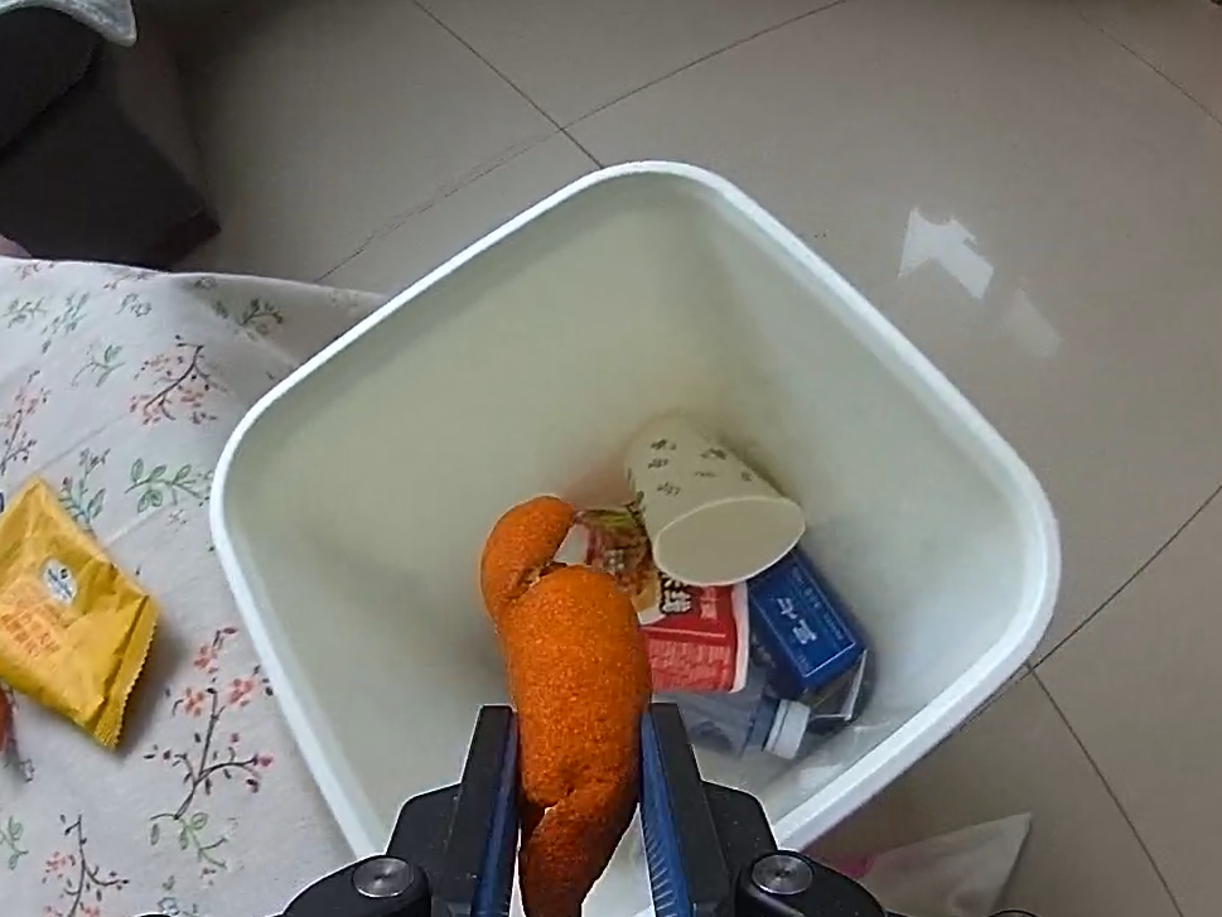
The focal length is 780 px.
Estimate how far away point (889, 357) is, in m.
0.224
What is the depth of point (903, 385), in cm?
22.5
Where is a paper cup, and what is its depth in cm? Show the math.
Position in the image: (719, 524)
Edges: (627, 450), (765, 568)
Span in pixels = √((765 - 627)² + (568 - 450)²) = 182 px
Physical span ≈ 9.3 cm
Depth = focal length · physical span / span in pixels = 780 · 9.3 / 182 = 39.9 cm
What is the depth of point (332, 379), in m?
0.272
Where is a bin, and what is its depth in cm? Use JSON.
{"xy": [650, 290], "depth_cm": 31.0}
